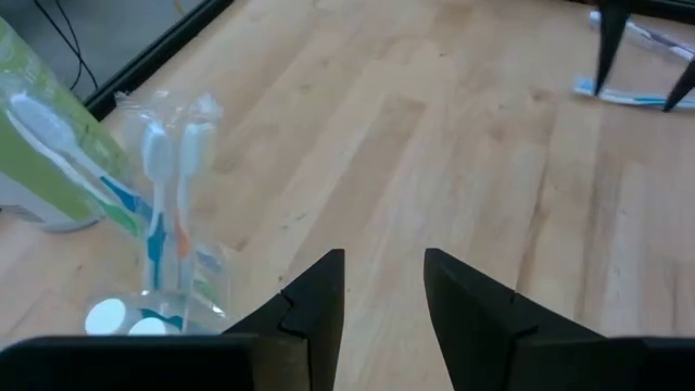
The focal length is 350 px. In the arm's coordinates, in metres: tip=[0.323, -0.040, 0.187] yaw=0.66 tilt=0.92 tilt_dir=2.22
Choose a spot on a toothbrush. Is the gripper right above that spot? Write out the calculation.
Toothbrush: pixel (158, 153)
Going straight down, the gripper lands at: (359, 359)
Gap right in the picture ~ -0.111 m
Gap up in the picture ~ 0.077 m
Picture right, in the arm's axes = (cos(yaw), sin(yaw)) = (cos(0.66), sin(0.66)) = (0.790, 0.613)
Picture up, in the arm's axes = (-sin(yaw), cos(yaw)) = (-0.613, 0.790)
Move = gap right * picture right + gap up * picture up = -0.111 * (0.790, 0.613) + 0.077 * (-0.613, 0.790) = (-0.135, -0.007) m
Goal = tip + move = (0.323, -0.040) + (-0.135, -0.007) = (0.188, -0.047) m
Length of the move = sqrt((-0.135)**2 + (-0.007)**2) = 0.135 m
Lined up (within 0.02 m)? 0.135 >= 0.02, so no
